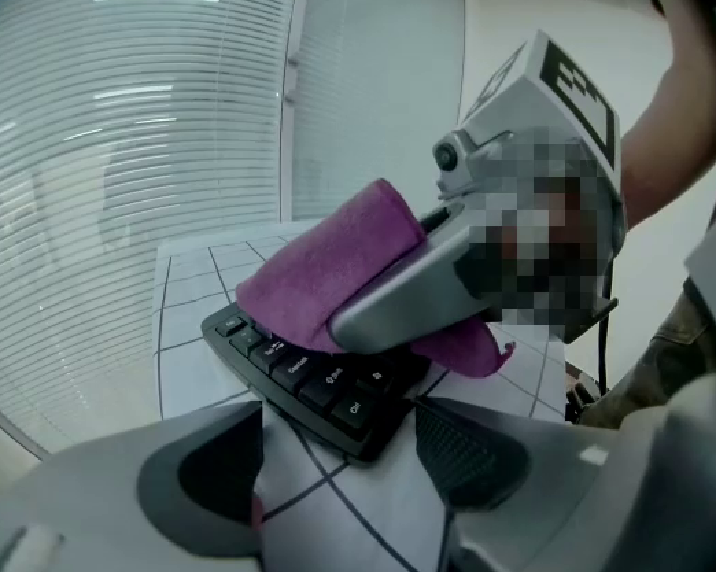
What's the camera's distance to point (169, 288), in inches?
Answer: 7.6 inches
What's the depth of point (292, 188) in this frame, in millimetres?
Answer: 547 millimetres
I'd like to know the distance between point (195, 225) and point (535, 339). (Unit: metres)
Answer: 0.643 metres
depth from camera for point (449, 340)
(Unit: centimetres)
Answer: 11.8 centimetres
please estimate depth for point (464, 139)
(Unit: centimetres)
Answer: 11.6 centimetres
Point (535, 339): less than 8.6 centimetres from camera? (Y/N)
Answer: N
